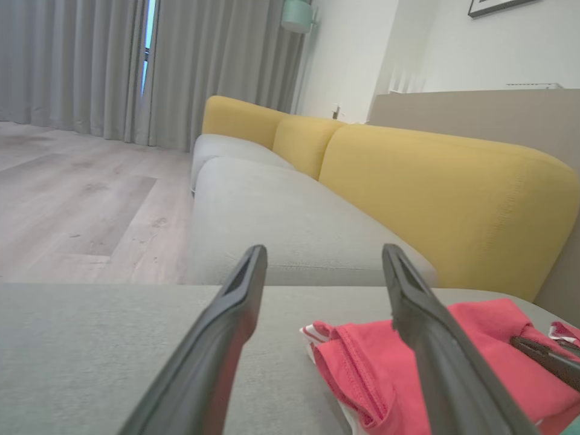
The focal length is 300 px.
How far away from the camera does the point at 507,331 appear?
23.6 centimetres

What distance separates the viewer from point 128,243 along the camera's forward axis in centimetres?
118.2

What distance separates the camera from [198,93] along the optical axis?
3267 millimetres

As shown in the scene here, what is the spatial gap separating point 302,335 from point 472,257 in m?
0.573

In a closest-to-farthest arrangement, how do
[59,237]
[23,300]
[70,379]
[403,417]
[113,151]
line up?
[403,417]
[70,379]
[23,300]
[59,237]
[113,151]

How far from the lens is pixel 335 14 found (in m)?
2.568

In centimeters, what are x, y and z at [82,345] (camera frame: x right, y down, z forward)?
(-16.0, 9.9, 23.5)

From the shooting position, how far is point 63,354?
222 millimetres

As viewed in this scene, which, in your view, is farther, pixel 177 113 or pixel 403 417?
pixel 177 113

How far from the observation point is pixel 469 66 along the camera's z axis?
1424mm

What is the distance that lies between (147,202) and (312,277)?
136.9cm

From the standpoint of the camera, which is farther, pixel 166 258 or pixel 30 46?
pixel 30 46

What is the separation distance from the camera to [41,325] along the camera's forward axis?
0.821 ft

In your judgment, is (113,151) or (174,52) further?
(174,52)

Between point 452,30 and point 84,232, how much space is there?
2045 millimetres

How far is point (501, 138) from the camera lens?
947mm

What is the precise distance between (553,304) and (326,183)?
3.481ft

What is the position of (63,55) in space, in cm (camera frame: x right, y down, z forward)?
(-206.8, -148.8, 288.3)

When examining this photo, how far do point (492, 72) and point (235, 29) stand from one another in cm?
270.1

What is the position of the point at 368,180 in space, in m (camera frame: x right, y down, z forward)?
(0.309, -0.147, 1.149)

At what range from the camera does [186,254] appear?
1.186 m

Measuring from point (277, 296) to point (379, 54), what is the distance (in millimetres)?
1870

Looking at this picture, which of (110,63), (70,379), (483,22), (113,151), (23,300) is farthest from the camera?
(110,63)
